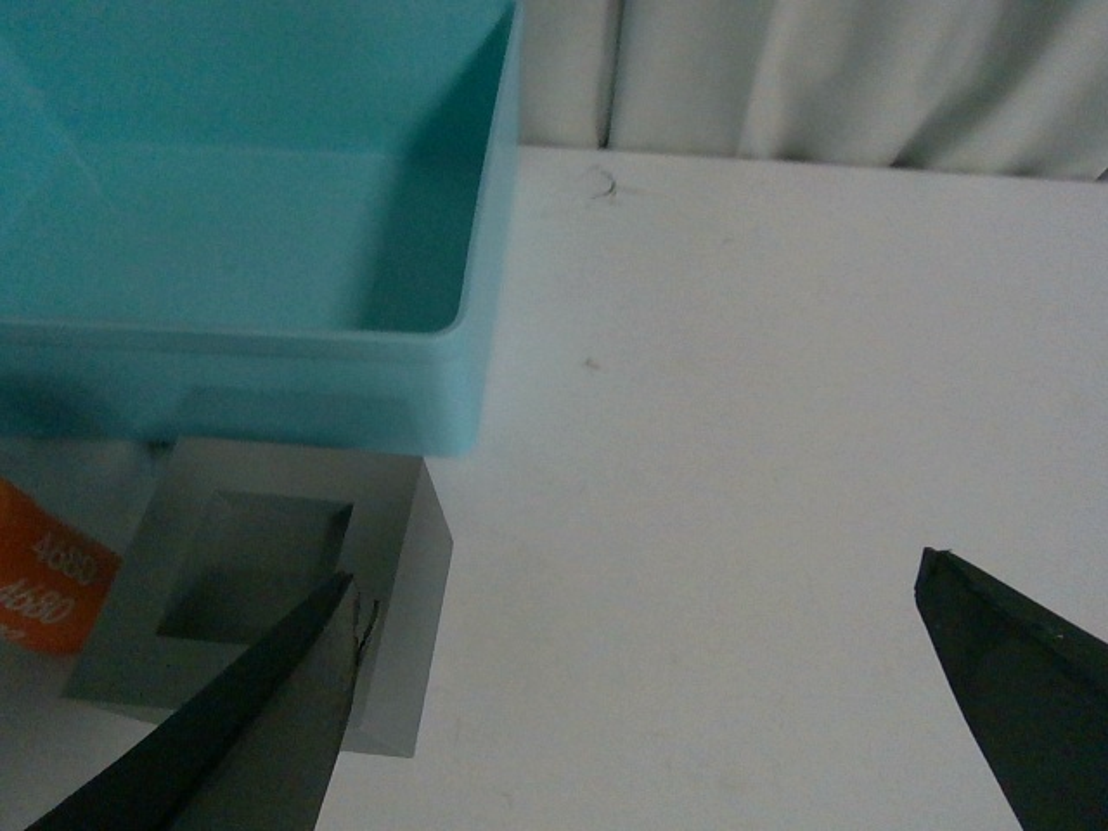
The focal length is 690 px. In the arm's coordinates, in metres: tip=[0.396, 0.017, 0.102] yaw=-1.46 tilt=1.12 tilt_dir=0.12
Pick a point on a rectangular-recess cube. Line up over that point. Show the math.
Rectangular-recess cube: at (258, 587)
Going straight down, the gripper lands at: (572, 770)
Gap right in the image ~ -0.107 m
Gap up in the image ~ 0.044 m
Image right, in the arm's axes = (cos(yaw), sin(yaw)) = (cos(-1.46), sin(-1.46)) = (0.111, -0.994)
Image up, in the arm's axes = (-sin(yaw), cos(yaw)) = (0.994, 0.111)
Move = gap right * image right + gap up * image up = -0.107 * (0.111, -0.994) + 0.044 * (0.994, 0.111) = (0.032, 0.111) m
Target = tip + move = (0.396, 0.017) + (0.032, 0.111) = (0.428, 0.128) m
Distance to move = sqrt(0.032**2 + 0.111**2) = 0.116 m
Already lined up (within 0.02 m)? 0.116 >= 0.02, so no
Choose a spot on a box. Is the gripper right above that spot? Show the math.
Box: at (258, 373)
Going straight down, the gripper lands at: (572, 770)
Gap right in the image ~ -0.123 m
Gap up in the image ~ 0.125 m
Image right, in the arm's axes = (cos(yaw), sin(yaw)) = (cos(-1.46), sin(-1.46)) = (0.111, -0.994)
Image up, in the arm's axes = (-sin(yaw), cos(yaw)) = (0.994, 0.111)
Move = gap right * image right + gap up * image up = -0.123 * (0.111, -0.994) + 0.125 * (0.994, 0.111) = (0.111, 0.136) m
Target = tip + move = (0.396, 0.017) + (0.111, 0.136) = (0.507, 0.153) m
Distance to move = sqrt(0.111**2 + 0.136**2) = 0.176 m
Lined up (within 0.02 m)? 0.176 >= 0.02, so no
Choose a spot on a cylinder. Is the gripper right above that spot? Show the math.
Cylinder: at (44, 573)
Going straight down, the gripper lands at: (572, 770)
Gap right in the image ~ -0.192 m
Gap up in the image ~ 0.053 m
Image right, in the arm's axes = (cos(yaw), sin(yaw)) = (cos(-1.46), sin(-1.46)) = (0.111, -0.994)
Image up, in the arm's axes = (-sin(yaw), cos(yaw)) = (0.994, 0.111)
Move = gap right * image right + gap up * image up = -0.192 * (0.111, -0.994) + 0.053 * (0.994, 0.111) = (0.031, 0.197) m
Target = tip + move = (0.396, 0.017) + (0.031, 0.197) = (0.427, 0.214) m
Distance to move = sqrt(0.031**2 + 0.197**2) = 0.199 m
Lined up (within 0.02 m)? 0.199 >= 0.02, so no
